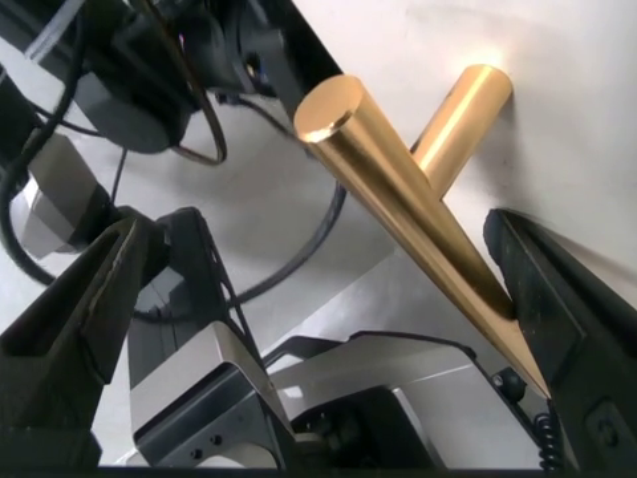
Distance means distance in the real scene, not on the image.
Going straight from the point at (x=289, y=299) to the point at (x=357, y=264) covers 17 centimetres.
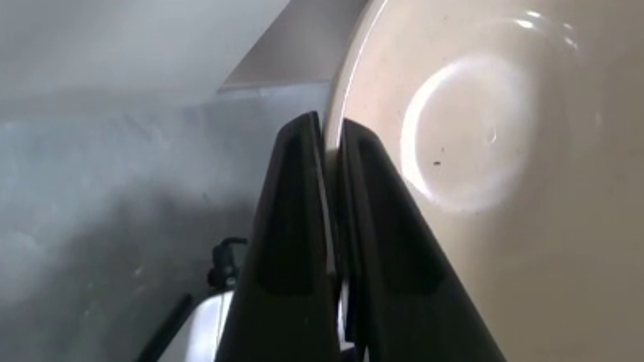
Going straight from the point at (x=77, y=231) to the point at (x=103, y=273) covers 7 centimetres.
